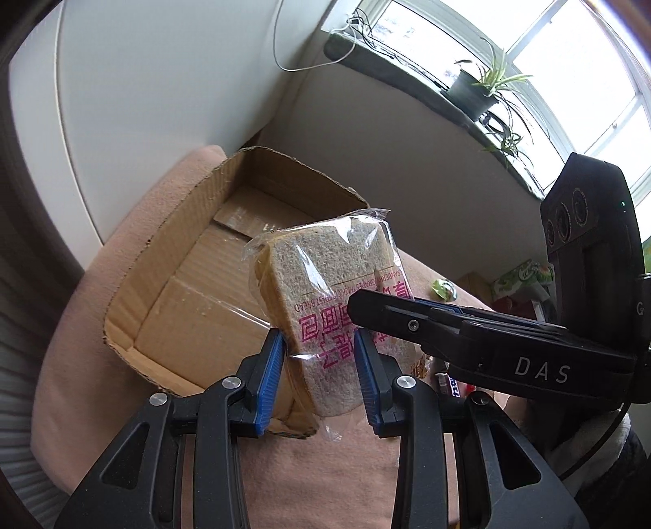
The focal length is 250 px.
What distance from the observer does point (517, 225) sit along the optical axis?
69.1cm

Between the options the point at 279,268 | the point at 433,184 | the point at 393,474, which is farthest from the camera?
the point at 433,184

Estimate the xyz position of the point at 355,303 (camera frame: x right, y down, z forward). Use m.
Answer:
(0.017, 0.016, 0.123)

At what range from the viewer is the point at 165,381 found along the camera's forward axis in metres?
0.136

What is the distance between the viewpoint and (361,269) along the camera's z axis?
139 mm

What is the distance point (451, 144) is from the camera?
0.568 m

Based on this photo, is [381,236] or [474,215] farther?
[474,215]

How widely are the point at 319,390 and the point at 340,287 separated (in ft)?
0.181

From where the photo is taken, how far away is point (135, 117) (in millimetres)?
155

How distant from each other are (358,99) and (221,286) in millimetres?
595

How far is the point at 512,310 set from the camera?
0.795 m

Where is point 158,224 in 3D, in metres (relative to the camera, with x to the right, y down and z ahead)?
(-0.176, -0.050, 0.227)

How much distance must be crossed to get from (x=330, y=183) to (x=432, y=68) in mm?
1307

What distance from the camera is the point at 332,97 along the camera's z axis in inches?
21.82

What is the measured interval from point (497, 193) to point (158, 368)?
90.6 centimetres

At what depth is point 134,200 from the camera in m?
0.230

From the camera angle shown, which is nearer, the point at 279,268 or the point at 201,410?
the point at 201,410

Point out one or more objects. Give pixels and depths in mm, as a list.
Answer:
- potted plant [476,90]: 454 mm
- empty cardboard box [171,228]: 184 mm
